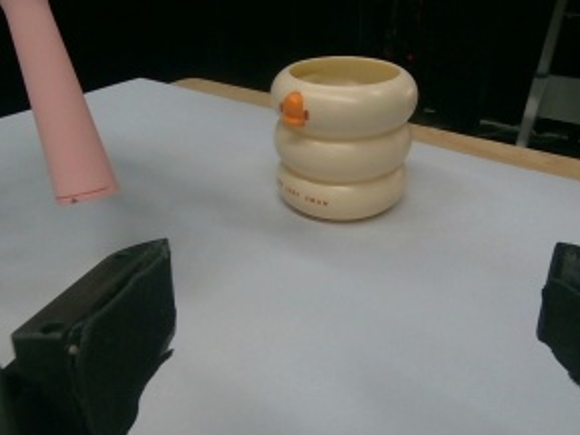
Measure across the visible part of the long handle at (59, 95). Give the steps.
Actual size ≈ 2.4 cm
Opposite edges: (31, 104), (81, 89)
Size in pixels = √((81 − 31)² + (104 − 89)²) = 52 px
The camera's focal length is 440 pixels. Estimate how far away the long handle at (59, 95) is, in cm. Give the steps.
Distance = focal length × actual size ÷ size in pixels = 440 × 2.4 ÷ 52 = 20.3 cm
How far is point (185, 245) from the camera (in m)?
0.306
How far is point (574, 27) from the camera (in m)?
1.523
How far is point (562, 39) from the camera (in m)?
1.470
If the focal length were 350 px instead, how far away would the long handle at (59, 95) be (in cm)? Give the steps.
Distance = focal length × actual size ÷ size in pixels = 350 × 2.4 ÷ 52 = 16.2 cm
